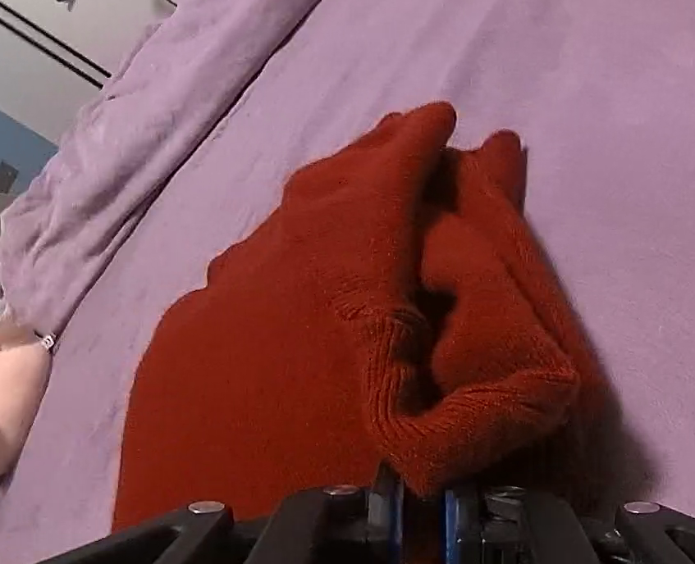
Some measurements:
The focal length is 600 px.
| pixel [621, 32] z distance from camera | 24.4cm |
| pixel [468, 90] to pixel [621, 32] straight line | 9.9cm |
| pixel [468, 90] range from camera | 32.4cm |
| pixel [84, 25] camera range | 220.2cm |
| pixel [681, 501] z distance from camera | 13.4cm |
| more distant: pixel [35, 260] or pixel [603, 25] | pixel [35, 260] |
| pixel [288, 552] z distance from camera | 7.6cm |
